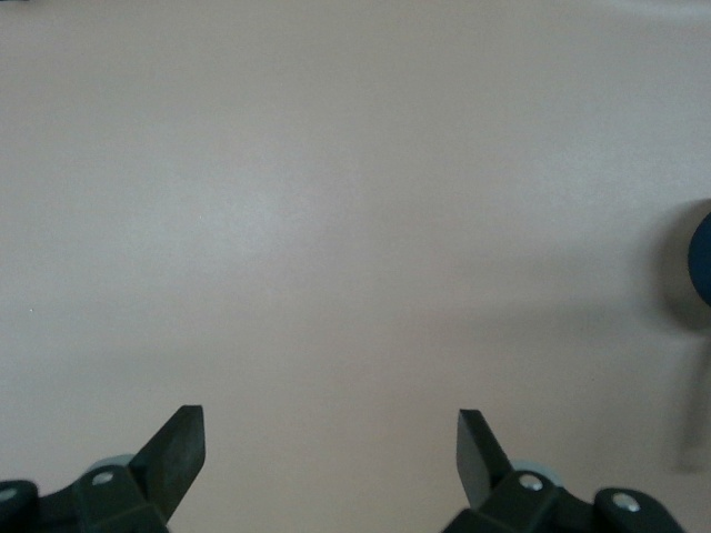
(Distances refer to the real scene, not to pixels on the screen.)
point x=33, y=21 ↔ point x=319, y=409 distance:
25.7in.
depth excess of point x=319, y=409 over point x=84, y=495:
19.4in.
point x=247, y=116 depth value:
22.3in.
